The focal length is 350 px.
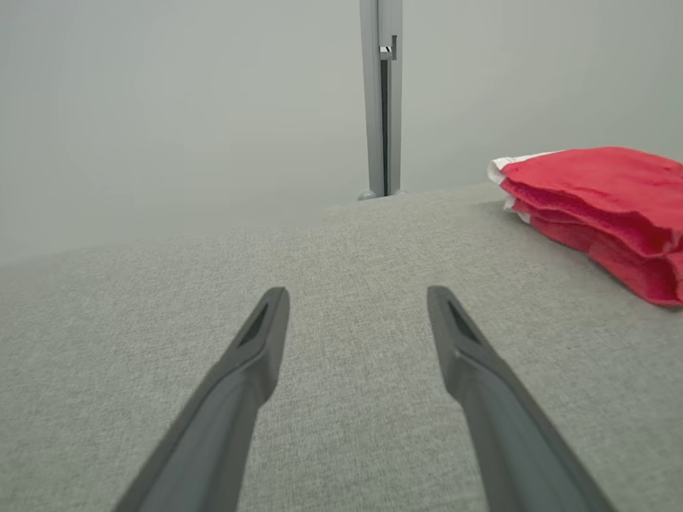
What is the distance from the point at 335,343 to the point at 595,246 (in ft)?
0.62

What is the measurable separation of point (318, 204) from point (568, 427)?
62.9cm

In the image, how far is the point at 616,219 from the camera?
0.21 metres

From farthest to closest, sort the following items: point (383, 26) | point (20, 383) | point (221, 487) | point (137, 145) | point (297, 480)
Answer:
point (137, 145) → point (383, 26) → point (20, 383) → point (297, 480) → point (221, 487)

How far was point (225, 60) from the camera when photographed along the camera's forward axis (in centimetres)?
57.2

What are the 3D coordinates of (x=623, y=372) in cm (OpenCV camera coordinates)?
(13.8, 5.7, 15.5)

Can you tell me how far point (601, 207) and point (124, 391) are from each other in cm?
30.5

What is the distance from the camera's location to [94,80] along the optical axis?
56.0cm

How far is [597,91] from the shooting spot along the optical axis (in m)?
0.66

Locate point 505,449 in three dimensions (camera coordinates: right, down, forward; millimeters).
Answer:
(29, 34, 57)

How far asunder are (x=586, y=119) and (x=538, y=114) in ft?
0.38

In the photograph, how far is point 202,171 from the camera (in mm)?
659

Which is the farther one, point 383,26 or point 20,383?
point 383,26

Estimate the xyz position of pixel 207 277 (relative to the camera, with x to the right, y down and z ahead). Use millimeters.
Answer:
(-102, 17, 273)

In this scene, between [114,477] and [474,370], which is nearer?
[474,370]

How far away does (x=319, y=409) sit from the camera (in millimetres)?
162

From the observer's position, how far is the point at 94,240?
2.278 ft

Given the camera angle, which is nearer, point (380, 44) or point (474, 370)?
point (474, 370)

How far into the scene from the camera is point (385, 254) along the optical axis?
10.59 inches

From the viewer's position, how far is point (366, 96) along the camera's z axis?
24.90 inches

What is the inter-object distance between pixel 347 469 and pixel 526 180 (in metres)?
0.24

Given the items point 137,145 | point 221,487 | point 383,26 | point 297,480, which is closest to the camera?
point 221,487

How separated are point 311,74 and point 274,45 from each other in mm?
69
